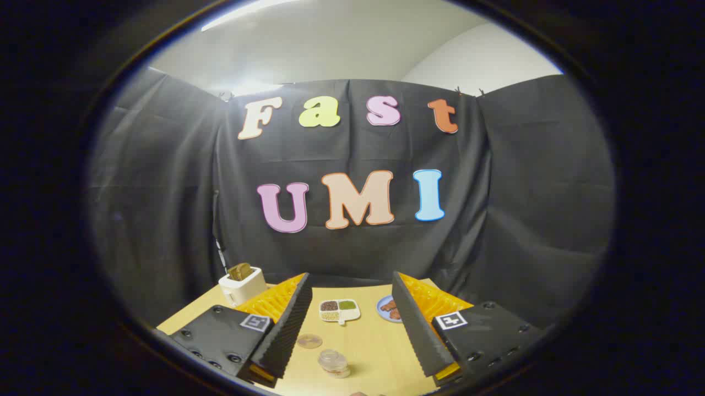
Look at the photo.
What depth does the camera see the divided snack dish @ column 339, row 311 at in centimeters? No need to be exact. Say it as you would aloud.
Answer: Fifty-nine centimetres
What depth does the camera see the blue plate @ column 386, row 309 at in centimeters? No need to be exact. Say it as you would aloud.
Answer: Fifty-nine centimetres
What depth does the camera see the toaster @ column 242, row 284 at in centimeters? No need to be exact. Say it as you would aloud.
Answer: Fifty-two centimetres
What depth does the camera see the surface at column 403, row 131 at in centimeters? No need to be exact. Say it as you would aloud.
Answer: Ninety centimetres
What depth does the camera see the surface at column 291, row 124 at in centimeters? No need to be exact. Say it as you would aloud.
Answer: Ninety centimetres
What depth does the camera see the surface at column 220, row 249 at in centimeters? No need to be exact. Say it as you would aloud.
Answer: Ninety-two centimetres
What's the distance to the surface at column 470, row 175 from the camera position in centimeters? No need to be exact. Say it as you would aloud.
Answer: Eighty-six centimetres
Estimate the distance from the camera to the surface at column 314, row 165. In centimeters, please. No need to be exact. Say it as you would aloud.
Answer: Ninety centimetres
